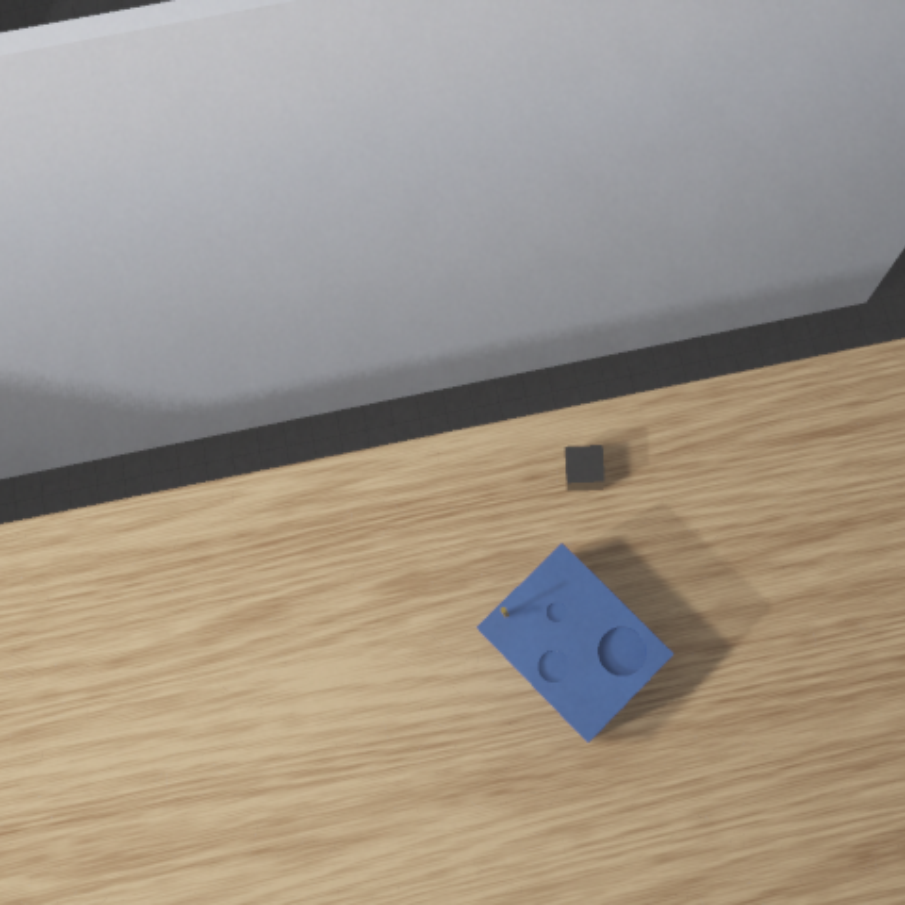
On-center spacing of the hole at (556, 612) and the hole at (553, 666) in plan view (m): 0.042
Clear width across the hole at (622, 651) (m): 0.038
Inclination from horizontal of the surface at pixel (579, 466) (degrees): 0
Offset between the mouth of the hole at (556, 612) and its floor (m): 0.003
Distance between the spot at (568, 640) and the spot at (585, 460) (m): 0.160
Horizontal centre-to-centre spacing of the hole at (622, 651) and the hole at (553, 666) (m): 0.055
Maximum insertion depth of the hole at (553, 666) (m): 0.004
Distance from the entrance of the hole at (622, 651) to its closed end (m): 0.008
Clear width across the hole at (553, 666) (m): 0.025
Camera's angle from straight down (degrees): 16
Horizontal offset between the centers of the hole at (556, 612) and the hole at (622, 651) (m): 0.060
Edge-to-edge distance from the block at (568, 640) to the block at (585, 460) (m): 0.058
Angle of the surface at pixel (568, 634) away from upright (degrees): 90
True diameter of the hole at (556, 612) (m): 0.016
